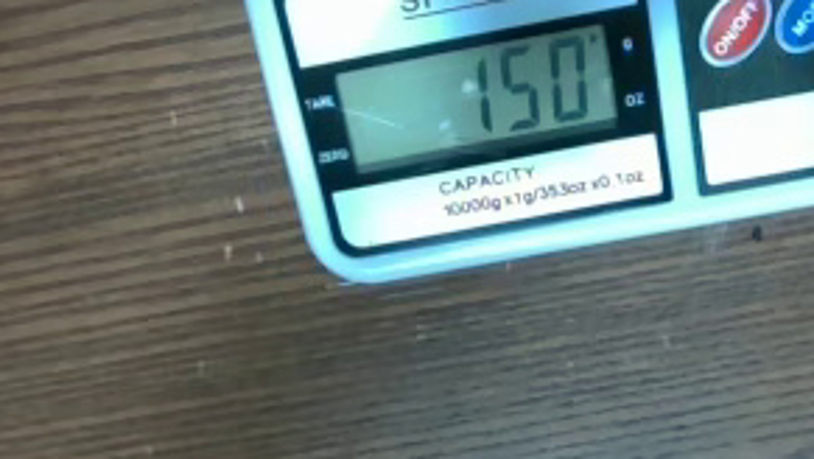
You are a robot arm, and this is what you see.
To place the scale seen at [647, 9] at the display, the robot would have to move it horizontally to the left in the image.
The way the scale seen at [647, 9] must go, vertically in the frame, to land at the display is down.
